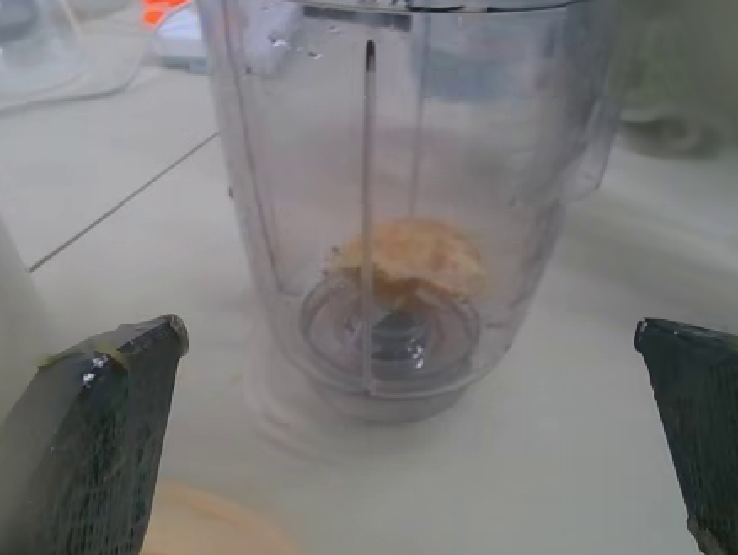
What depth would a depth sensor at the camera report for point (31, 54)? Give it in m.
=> 0.524 metres.
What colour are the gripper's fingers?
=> Dark grey or black
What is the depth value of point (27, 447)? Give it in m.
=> It's roughly 0.059 metres from the lens.
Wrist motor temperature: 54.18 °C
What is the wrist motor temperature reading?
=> The wrist motor temperature is 54.18 °C.
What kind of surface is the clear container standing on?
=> A smooth, whitish surface
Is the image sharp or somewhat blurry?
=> Somewhat blurry
